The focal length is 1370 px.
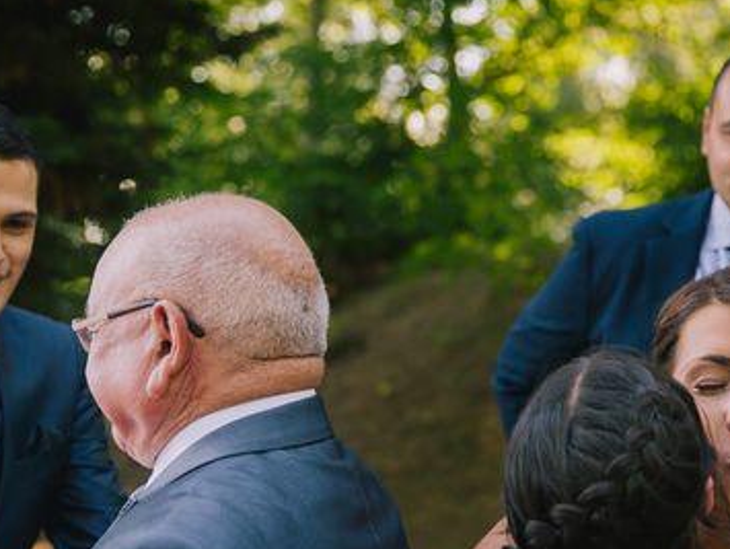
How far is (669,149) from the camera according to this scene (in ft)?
32.2

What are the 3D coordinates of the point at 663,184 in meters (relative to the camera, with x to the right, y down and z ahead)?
(2.14, -0.65, 9.81)

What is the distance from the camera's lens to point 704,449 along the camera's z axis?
1938mm

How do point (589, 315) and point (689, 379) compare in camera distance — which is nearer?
point (689, 379)

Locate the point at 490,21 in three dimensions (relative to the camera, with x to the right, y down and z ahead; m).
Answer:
(0.80, -1.61, 8.83)

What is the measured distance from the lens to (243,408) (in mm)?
2041

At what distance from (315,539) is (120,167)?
5.80m

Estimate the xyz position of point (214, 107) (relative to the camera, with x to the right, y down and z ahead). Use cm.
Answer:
(-98, -109, 907)

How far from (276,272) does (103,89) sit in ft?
18.7

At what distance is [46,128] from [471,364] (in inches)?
214

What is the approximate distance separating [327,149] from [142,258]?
746 centimetres

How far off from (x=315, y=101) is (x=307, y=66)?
0.24 m

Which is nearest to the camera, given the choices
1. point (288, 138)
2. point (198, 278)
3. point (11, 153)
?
point (198, 278)

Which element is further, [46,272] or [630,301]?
[46,272]

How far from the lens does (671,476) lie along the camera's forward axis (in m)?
1.88

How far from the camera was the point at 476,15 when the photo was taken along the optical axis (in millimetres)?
8626

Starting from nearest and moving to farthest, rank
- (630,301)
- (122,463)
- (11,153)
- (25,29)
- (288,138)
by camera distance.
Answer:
(11,153) → (630,301) → (25,29) → (288,138) → (122,463)

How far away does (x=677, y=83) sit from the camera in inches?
427

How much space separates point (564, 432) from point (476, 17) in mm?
6999

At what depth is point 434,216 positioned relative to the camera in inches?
350

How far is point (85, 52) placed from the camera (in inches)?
298

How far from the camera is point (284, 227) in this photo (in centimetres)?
214

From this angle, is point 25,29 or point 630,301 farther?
point 25,29
